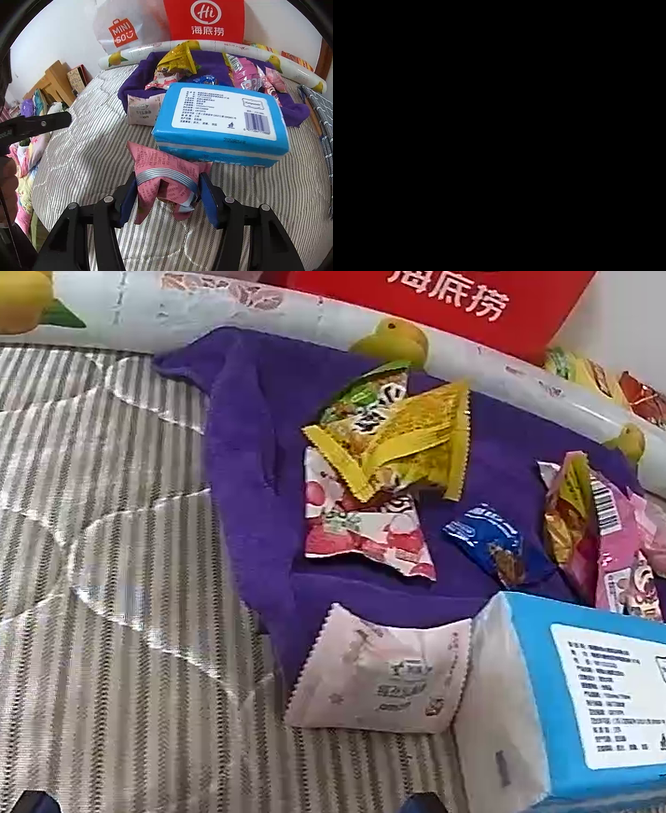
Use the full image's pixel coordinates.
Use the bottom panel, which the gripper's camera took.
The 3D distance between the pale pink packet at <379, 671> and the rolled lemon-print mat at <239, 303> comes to 245 mm.
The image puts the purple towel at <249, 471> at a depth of 254 mm.
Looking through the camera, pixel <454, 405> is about 291 mm away.
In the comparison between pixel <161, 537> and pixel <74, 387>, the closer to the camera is pixel <161, 537>.
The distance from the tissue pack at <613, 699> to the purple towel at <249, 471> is 188 mm.
